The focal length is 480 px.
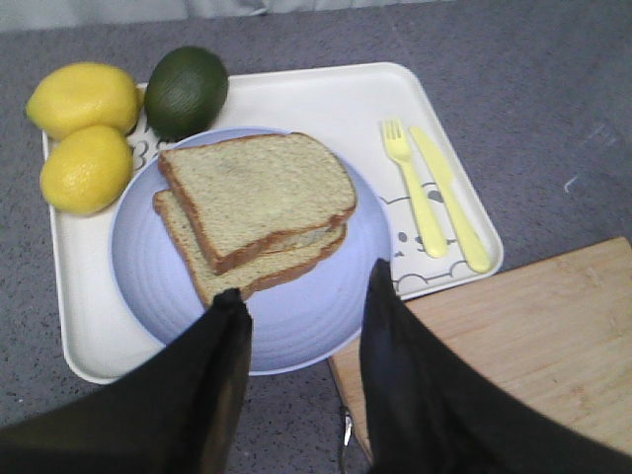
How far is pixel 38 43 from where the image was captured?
47.5cm

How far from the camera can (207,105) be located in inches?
16.67

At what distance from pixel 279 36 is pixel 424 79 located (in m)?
0.17

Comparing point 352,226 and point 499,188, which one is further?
point 499,188

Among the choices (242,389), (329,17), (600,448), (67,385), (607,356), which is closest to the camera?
(600,448)

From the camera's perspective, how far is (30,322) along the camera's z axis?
1.171 ft

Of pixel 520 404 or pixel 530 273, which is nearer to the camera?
pixel 520 404

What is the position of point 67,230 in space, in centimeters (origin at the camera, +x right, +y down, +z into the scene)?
(-20.0, 1.2, 39.2)

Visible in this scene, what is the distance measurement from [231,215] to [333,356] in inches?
5.25

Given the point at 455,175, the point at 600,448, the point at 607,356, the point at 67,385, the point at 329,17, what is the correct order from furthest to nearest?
the point at 329,17 → the point at 455,175 → the point at 607,356 → the point at 67,385 → the point at 600,448

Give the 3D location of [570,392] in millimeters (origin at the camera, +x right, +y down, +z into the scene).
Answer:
(204, 143, 393)

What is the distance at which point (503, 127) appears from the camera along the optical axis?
556mm

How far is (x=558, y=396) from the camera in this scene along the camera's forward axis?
0.39m

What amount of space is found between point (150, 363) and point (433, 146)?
1.514ft

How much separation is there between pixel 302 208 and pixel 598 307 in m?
0.29

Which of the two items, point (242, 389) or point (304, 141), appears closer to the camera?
point (242, 389)

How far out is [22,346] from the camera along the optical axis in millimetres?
348

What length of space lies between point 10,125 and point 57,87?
0.08 metres

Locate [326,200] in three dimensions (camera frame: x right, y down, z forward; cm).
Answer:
(0.8, -1.1, 38.4)

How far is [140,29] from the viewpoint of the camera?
516mm

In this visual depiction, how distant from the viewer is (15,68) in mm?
457

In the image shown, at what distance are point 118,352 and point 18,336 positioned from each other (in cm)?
7.1

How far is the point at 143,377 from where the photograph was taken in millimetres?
79
